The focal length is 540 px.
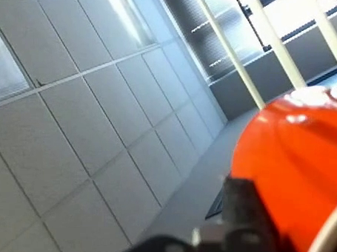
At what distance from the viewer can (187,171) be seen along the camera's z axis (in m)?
5.225

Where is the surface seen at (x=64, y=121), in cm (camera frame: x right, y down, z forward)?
(-71.8, -2.9, 373.6)

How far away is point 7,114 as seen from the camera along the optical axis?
322.9 centimetres

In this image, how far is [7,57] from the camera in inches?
136.46

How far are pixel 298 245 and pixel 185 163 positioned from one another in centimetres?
514.8

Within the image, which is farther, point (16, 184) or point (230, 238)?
point (16, 184)

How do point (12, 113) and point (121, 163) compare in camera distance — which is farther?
point (121, 163)

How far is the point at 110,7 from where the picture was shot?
17.020 ft

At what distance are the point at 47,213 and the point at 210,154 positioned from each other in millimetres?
2787

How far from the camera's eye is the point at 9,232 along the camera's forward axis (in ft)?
9.327

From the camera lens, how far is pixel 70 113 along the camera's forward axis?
12.587ft

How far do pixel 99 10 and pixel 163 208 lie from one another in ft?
6.126

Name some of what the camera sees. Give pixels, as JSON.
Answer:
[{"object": "orange cup", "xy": [310, 156]}]

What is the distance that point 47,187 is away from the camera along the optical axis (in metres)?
3.265

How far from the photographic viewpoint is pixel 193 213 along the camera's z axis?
14.787 ft

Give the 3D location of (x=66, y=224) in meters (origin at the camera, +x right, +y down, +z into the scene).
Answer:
(-0.626, 0.608, 3.291)

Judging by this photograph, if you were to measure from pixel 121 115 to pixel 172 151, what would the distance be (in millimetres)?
803
